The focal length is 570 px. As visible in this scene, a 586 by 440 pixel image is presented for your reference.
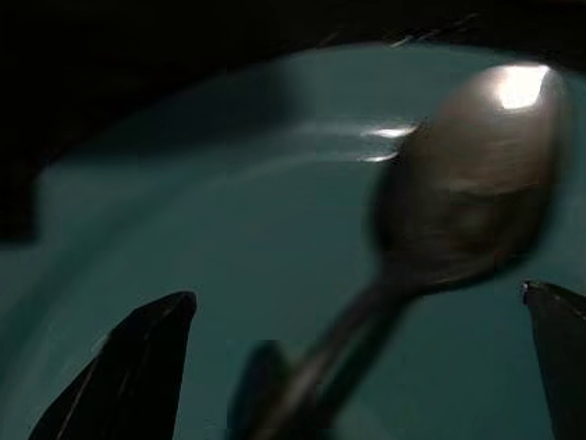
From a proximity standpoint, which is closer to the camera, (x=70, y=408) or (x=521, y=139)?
(x=70, y=408)

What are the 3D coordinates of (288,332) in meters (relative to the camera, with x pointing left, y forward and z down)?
(0.001, 0.121, 0.024)

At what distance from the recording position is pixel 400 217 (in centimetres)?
13.1

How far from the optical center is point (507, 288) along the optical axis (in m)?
0.118

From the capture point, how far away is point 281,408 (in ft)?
0.359

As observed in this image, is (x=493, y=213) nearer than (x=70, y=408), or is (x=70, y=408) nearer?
(x=70, y=408)

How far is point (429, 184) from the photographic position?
13.3cm

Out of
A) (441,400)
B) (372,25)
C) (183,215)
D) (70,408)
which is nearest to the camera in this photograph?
(70,408)

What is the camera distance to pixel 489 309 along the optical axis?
0.116 metres

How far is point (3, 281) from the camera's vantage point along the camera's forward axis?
0.139m

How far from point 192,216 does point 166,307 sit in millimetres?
56

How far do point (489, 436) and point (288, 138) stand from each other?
0.314 feet

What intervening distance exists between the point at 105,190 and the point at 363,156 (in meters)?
0.072

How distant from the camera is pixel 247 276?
13.5 cm

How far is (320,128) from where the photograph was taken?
16.2 cm

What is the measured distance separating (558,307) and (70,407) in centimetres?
7.8

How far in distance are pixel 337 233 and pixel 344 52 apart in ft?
0.198

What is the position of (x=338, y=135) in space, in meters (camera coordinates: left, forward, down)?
(-0.013, 0.160, -0.024)

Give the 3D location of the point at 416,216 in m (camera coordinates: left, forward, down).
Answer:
(-0.029, 0.130, -0.001)

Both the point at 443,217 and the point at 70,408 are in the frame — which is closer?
the point at 70,408

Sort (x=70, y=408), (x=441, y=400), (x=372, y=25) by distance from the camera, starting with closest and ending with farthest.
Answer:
(x=70, y=408) < (x=441, y=400) < (x=372, y=25)

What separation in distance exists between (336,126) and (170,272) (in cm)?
6.2

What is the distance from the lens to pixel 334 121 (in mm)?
162
